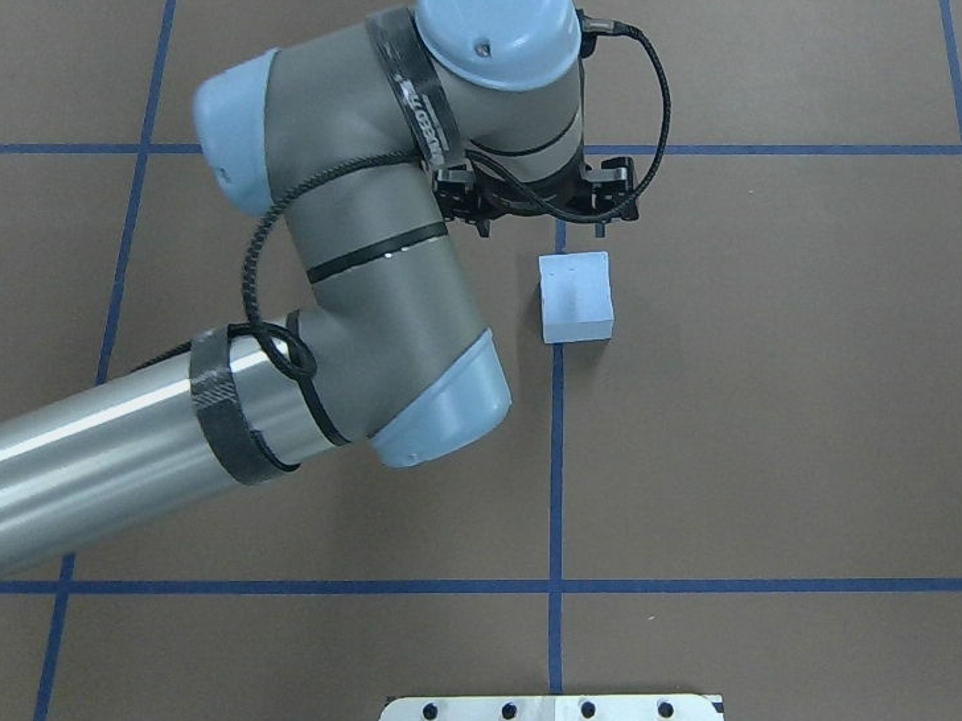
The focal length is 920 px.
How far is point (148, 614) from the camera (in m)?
0.741
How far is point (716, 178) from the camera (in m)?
0.892
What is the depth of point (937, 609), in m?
0.757
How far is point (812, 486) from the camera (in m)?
0.789
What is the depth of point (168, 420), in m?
0.442
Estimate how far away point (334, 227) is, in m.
0.447
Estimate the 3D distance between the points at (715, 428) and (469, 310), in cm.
39.6
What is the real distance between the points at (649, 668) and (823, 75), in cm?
58.0
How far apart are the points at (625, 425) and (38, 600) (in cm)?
49.6
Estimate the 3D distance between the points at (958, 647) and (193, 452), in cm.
61.2
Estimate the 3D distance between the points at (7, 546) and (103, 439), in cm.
6.9
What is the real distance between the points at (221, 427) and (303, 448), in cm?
4.0
